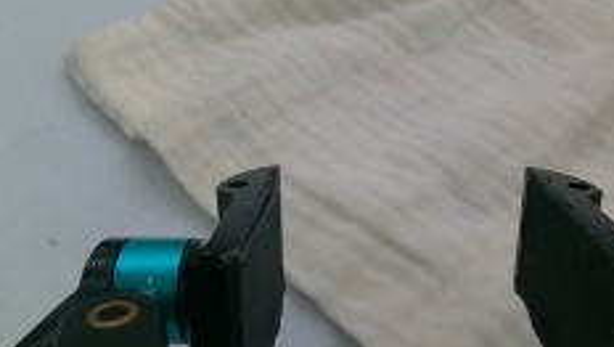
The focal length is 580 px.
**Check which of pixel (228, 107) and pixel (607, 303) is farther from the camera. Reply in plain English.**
Between pixel (607, 303) and pixel (228, 107), the one that lies farther from the camera is pixel (228, 107).

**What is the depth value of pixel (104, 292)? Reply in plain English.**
Relative to the camera, pixel (104, 292) sits at a depth of 74 millimeters.

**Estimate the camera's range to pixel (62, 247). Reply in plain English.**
As far as I can tell, pixel (62, 247) is 165 millimeters from the camera.

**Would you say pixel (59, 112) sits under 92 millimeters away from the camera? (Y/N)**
N

